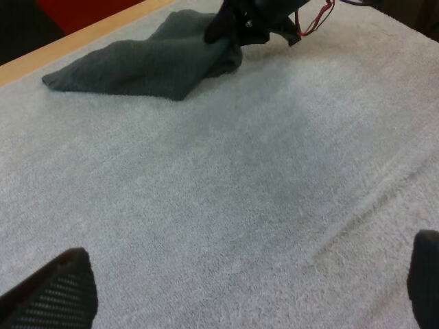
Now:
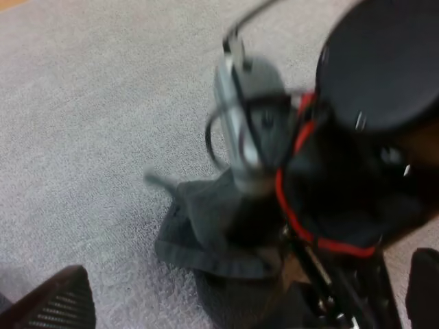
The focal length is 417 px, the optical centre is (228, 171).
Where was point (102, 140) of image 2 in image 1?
[141, 201]
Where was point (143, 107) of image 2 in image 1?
[179, 163]
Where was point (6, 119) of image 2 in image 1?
[44, 186]
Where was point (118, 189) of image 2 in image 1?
[160, 253]
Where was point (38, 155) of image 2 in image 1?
[77, 222]
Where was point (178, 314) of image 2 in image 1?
out of view
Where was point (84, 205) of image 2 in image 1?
[126, 274]
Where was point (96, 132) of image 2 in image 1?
[134, 193]
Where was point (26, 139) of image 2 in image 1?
[65, 206]
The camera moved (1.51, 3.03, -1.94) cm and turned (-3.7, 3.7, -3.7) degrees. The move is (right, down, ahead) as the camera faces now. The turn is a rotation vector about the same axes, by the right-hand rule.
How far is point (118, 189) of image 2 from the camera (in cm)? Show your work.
Match in image 1: (160, 253)
Lens distortion: small
With the camera's turn undone = (160, 253) rotated by (3.7, -3.7, 3.7) degrees = (129, 221)
Shift in y = 221 - 189 = 32 px
Pixels from centre = 221 - 171 = 50 px
Depth = (focal length * move down - pixels from centre * move ahead) / shift = (417 * 3.03 - 50 * (-1.94)) / 32 = (1263.51 - (-97)) / 32 = 1360.51 / 32 = 42.5 cm
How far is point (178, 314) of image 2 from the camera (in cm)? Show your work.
Match in image 1: out of view, so can't triangulate
Depth by eye ~ 37.4 cm
